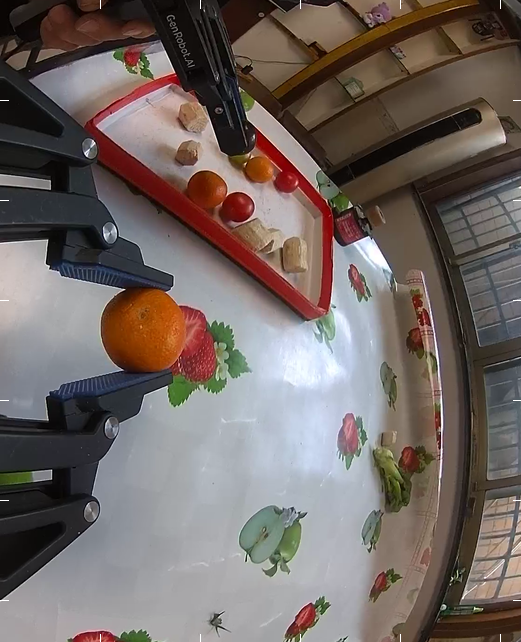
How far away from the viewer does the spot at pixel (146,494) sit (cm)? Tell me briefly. Around 15.3 centimetres.
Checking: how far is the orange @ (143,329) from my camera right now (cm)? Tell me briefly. Looks like 9.5 centimetres.
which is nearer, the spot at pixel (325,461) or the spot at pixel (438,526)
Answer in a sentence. The closer one is the spot at pixel (325,461).
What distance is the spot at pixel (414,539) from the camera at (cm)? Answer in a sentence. Its depth is about 38.6 centimetres.
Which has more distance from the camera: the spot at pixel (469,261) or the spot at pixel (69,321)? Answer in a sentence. The spot at pixel (469,261) is more distant.
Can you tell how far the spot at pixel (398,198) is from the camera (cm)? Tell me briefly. Looks like 187.7 centimetres.
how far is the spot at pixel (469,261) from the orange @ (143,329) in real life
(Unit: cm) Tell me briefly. Around 193.1 centimetres, point to point.
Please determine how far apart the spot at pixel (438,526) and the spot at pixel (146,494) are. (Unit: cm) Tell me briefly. About 128.1 centimetres apart.
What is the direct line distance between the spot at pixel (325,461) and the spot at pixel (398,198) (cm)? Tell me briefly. About 216.0 centimetres.
